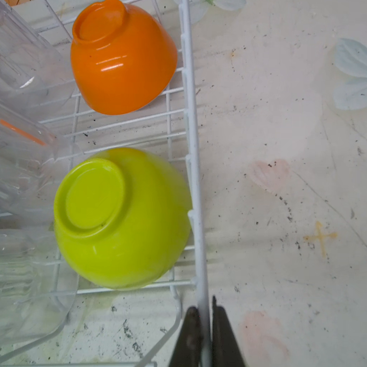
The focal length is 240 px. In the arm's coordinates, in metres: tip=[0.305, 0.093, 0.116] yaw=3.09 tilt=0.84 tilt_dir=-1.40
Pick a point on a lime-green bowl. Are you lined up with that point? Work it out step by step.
Lime-green bowl: at (118, 216)
Where the gripper would land, going straight down: (235, 297)
Offset right in the picture ≈ -0.055 m
Offset up in the picture ≈ 0.046 m
Picture right, in the arm's axes = (cos(yaw), sin(yaw)) = (cos(3.09), sin(3.09)) = (-0.999, 0.052)
Picture up, in the arm's axes = (-sin(yaw), cos(yaw)) = (-0.052, -0.999)
Move = offset right × picture right + offset up × picture up = -0.055 × (-0.999, 0.052) + 0.046 × (-0.052, -0.999) = (0.053, -0.049) m
New position = tip + move = (0.305, 0.093) + (0.053, -0.049) = (0.358, 0.044) m
Length of the move = √(0.053² + (-0.049)²) = 0.072 m
Lined up (within 0.02 m)? 0.072 ≥ 0.02, so no
